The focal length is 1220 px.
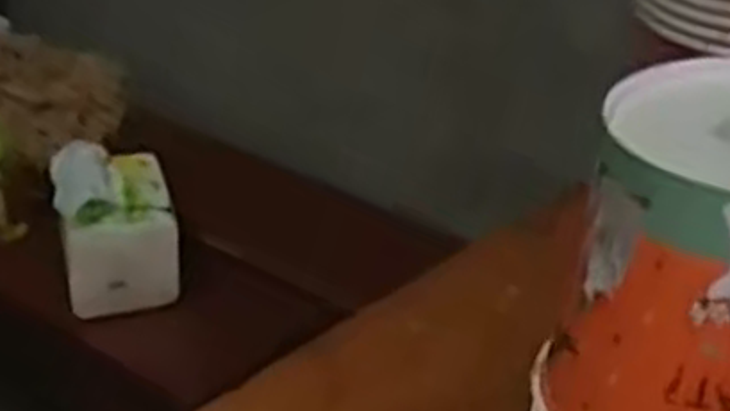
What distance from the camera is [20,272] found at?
120.3 centimetres

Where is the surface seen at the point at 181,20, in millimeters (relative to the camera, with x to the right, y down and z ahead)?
(-225, -225, 1505)

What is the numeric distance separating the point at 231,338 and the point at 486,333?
507 mm

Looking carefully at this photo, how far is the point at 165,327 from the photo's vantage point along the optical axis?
1.093 meters

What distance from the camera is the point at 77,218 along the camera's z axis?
992mm

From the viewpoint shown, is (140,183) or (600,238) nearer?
(600,238)

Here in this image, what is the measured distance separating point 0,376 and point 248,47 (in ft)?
1.851

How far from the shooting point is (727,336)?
1.459 ft

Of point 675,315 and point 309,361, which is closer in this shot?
point 675,315

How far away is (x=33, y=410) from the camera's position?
168.9cm

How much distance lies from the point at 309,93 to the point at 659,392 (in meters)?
1.194

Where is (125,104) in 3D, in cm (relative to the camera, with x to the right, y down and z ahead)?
(-26.8, -11.2, 136.9)

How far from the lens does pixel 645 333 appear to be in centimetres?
46.3

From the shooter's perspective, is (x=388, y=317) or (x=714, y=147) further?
(x=388, y=317)

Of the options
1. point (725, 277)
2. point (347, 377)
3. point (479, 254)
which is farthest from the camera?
point (479, 254)

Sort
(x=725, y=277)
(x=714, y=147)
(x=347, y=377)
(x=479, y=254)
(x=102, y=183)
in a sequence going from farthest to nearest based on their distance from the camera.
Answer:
1. (x=102, y=183)
2. (x=479, y=254)
3. (x=347, y=377)
4. (x=714, y=147)
5. (x=725, y=277)

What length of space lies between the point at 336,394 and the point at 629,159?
241mm

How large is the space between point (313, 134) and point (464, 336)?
0.983m

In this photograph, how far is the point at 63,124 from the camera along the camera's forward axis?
1.283 metres

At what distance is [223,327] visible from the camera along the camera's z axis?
1.126 m

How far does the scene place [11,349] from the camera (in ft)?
5.390

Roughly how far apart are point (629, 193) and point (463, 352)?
22.4 centimetres

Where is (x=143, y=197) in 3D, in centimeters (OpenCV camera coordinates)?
(-18.7, -0.6, 102.7)
